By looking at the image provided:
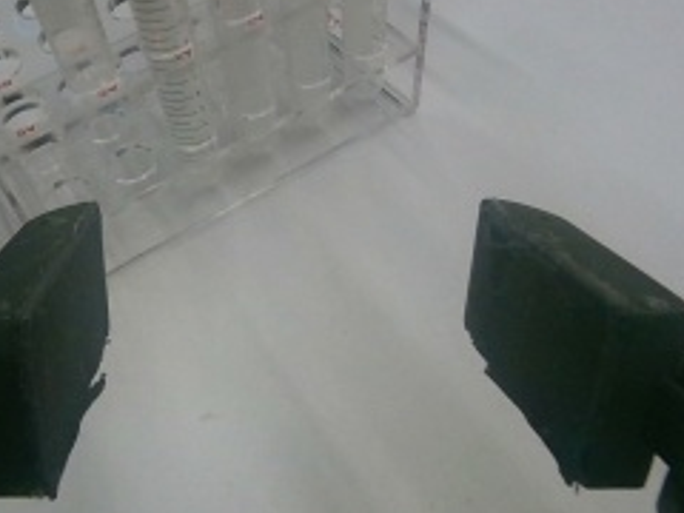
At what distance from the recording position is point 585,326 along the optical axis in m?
0.080

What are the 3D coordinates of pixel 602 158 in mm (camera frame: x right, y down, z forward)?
(92, -35, 238)

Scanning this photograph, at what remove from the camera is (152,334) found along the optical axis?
0.651 feet

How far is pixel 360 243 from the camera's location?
0.218 metres

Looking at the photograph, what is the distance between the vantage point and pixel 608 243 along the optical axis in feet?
0.709

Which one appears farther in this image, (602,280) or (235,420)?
(235,420)

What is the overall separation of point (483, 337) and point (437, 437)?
0.085 metres

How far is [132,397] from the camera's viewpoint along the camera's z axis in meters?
0.186

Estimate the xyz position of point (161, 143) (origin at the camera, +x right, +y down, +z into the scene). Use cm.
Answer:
(-5.9, -3.7, 19.5)

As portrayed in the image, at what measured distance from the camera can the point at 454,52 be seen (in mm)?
275

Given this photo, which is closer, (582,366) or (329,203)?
(582,366)

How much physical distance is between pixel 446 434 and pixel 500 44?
0.575ft

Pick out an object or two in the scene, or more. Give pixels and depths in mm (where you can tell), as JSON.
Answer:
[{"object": "clear rack", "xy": [72, 123]}, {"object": "tubes", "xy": [161, 27], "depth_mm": 166}]

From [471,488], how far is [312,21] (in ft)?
0.474

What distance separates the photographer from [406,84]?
253mm

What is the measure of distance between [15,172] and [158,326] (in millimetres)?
68

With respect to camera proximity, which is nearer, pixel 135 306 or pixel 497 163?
pixel 135 306

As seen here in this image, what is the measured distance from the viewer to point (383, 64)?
0.225 meters
